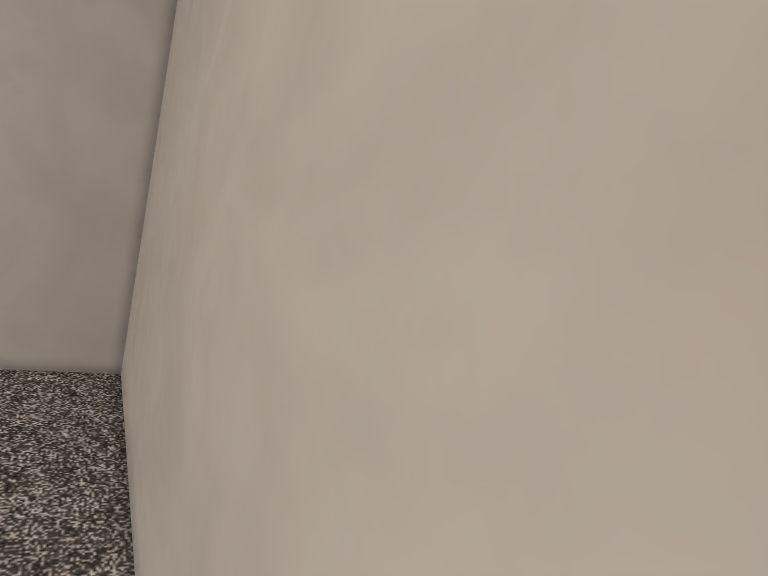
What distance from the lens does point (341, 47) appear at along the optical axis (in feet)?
1.484

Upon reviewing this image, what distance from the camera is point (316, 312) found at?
0.436m

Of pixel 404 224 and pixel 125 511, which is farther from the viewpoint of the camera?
pixel 125 511

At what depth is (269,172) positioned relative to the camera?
593 mm

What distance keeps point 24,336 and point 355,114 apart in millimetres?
1683

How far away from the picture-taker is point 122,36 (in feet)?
5.187

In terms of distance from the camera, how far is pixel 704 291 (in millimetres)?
170

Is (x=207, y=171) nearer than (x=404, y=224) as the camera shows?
No

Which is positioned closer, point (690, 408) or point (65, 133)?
point (690, 408)

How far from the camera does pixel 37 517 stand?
1181 millimetres

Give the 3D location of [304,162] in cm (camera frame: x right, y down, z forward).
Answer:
(-6.9, -10.9, 50.0)

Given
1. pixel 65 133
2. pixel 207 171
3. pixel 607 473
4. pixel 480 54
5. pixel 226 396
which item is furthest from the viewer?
pixel 65 133

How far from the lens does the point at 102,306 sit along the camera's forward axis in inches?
69.82

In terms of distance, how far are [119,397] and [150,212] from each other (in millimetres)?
564

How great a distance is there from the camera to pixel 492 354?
0.251 meters

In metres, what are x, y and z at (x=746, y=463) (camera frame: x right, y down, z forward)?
(0.097, 0.047, 0.154)

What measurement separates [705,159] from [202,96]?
1.003 metres

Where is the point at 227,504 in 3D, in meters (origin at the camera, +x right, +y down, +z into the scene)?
(-0.161, 0.222, 0.592)

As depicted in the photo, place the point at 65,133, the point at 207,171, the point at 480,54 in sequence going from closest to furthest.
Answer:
the point at 480,54 → the point at 207,171 → the point at 65,133

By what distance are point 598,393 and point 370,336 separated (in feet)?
0.576

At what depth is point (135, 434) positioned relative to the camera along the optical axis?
1.340 metres

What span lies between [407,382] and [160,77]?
162.7 cm

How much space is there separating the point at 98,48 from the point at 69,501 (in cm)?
116.1
